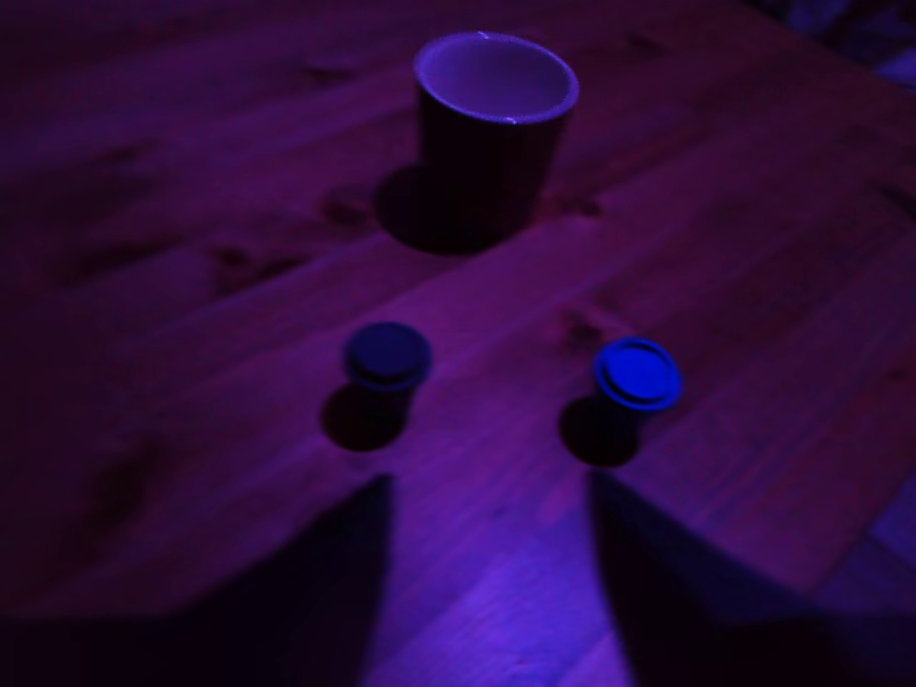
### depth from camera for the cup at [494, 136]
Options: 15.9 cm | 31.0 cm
31.0 cm

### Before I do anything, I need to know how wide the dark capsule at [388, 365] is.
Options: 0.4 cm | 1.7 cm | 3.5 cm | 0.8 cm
3.5 cm

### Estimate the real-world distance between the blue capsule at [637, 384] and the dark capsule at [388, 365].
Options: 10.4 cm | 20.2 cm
10.4 cm

